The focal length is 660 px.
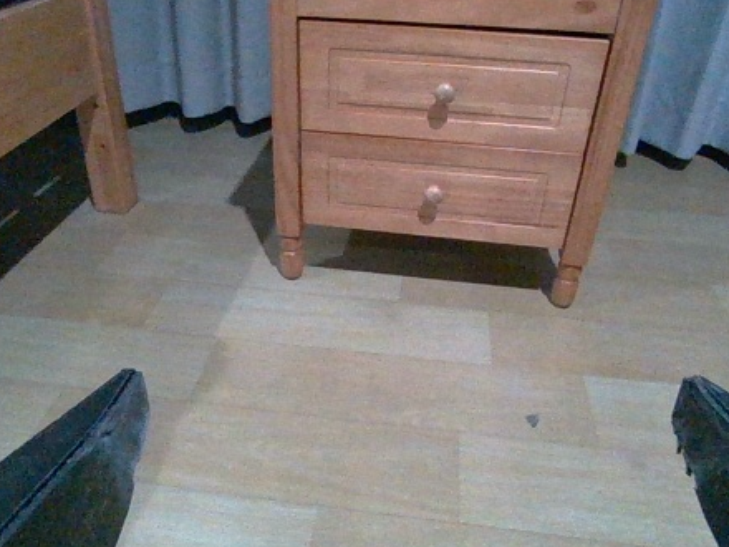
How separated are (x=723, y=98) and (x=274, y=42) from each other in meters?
0.904

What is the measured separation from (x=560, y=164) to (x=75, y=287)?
717 mm

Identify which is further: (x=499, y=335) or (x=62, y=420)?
(x=499, y=335)

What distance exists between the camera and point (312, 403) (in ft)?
2.618

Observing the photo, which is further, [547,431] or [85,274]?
[85,274]

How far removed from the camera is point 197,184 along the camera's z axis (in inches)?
50.43

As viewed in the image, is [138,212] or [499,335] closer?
[499,335]

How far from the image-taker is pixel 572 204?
0.855m

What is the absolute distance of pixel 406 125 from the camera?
831mm

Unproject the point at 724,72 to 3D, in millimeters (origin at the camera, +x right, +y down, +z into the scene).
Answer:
(642, -359, 1177)

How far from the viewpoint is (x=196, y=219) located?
1178mm

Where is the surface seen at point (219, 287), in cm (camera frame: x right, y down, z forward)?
(-22.1, 2.1, 100.4)

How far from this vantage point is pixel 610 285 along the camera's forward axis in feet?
3.401

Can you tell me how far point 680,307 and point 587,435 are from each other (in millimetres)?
338

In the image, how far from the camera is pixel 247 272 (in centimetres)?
104.3

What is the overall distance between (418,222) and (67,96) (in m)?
0.537

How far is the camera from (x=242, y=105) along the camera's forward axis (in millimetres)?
1258

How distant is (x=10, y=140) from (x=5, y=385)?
1.008 ft

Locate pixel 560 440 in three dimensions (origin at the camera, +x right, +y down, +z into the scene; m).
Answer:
(0.223, 0.189, 0.760)

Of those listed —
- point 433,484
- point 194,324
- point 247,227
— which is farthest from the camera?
point 247,227

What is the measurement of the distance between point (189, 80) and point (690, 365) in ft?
3.203

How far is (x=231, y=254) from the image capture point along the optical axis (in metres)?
1.084

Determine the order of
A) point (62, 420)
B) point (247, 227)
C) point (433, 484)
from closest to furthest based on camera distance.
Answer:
point (62, 420) < point (433, 484) < point (247, 227)
